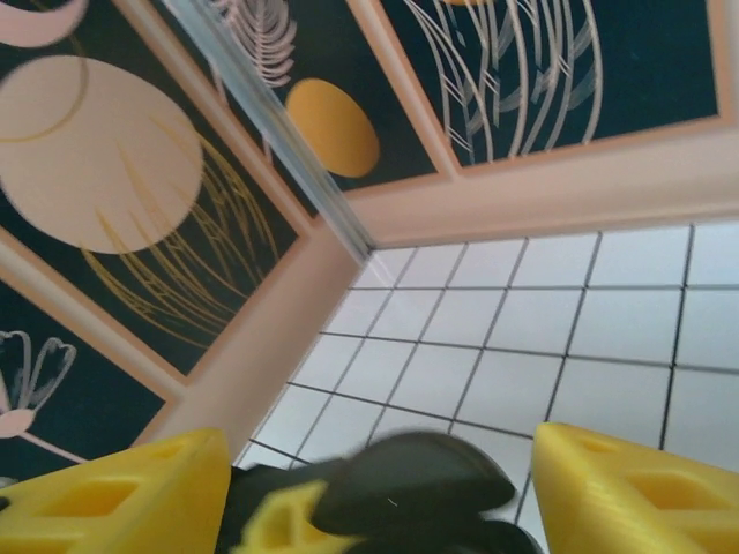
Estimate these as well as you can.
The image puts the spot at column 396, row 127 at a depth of 67.9 centimeters.
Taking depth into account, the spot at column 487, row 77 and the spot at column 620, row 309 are 31.4 centimeters apart.
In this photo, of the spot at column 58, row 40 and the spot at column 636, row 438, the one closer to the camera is the spot at column 636, row 438.
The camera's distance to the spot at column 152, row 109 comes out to 64.1 centimeters.
